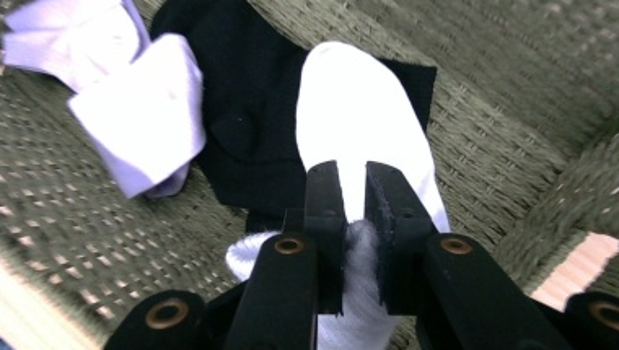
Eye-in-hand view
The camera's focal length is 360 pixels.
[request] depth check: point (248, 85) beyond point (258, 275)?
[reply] Yes
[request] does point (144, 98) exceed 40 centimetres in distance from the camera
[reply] No
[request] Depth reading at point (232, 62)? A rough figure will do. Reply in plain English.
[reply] Around 24 centimetres.
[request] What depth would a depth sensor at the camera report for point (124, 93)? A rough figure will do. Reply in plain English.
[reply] Point (124, 93) sits about 24 centimetres away.
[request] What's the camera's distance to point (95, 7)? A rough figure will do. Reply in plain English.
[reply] Point (95, 7) sits about 25 centimetres away.
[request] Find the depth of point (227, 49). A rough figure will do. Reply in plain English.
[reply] It's roughly 24 centimetres from the lens.
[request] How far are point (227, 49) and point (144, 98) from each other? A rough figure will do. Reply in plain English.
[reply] About 6 centimetres.
